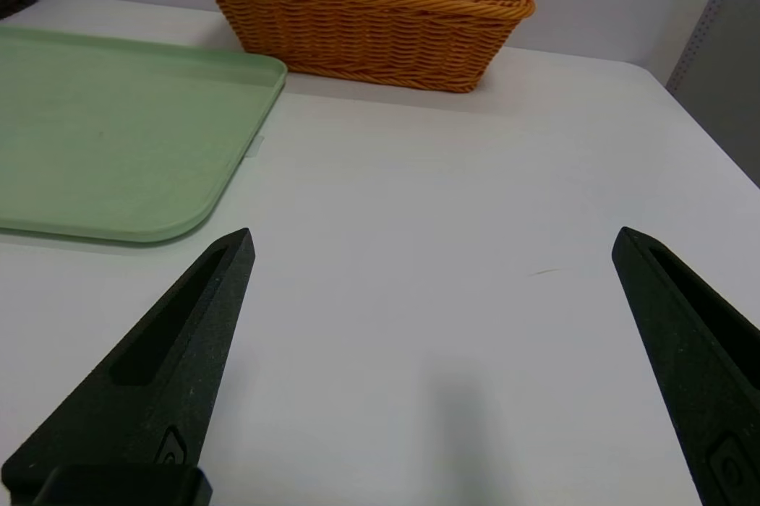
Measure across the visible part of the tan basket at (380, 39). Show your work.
True size ~ 23.6 cm
Edges: (242, 46), (502, 46)
Size in the image = 502 - 242 = 260 px
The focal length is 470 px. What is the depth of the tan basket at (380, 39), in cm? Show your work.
Depth = focal length * true size / size in the image = 470 * 23.6 / 260 = 42.7 cm
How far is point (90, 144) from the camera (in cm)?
31.7
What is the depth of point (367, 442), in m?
0.187
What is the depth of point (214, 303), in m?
0.093
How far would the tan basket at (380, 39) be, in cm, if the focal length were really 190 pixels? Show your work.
Depth = focal length * true size / size in the image = 190 * 23.6 / 260 = 17.2 cm
